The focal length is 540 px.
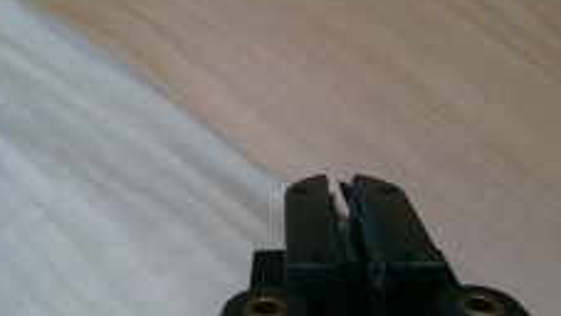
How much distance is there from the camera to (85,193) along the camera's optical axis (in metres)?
0.15

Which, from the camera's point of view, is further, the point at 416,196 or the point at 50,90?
the point at 50,90

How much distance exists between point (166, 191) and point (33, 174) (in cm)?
4.1

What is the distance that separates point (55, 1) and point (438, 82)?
0.14m

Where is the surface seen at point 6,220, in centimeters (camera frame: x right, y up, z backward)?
(-7.6, -1.8, -15.1)

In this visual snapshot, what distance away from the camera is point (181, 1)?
0.635 feet

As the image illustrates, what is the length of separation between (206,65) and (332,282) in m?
0.12

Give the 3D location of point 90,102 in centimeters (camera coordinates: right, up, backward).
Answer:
(-6.0, 1.7, -17.1)

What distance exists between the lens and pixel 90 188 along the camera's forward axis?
155mm

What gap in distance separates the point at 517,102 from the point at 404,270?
0.359 feet

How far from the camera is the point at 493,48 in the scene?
0.570 feet

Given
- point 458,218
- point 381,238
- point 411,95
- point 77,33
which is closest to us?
point 381,238

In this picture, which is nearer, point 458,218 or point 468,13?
point 458,218

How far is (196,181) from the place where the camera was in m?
0.15

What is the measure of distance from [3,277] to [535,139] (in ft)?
0.50

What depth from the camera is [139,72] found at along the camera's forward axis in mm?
177

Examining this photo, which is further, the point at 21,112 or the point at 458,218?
the point at 21,112

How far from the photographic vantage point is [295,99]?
0.548 feet

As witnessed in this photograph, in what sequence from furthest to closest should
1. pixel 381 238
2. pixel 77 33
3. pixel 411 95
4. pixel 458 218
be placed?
1. pixel 77 33
2. pixel 411 95
3. pixel 458 218
4. pixel 381 238

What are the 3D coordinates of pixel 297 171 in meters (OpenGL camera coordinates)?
(0.005, -0.004, -0.153)

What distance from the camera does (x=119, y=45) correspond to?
0.18 m

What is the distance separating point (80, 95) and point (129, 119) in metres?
0.02

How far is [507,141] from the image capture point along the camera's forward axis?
15.5 centimetres
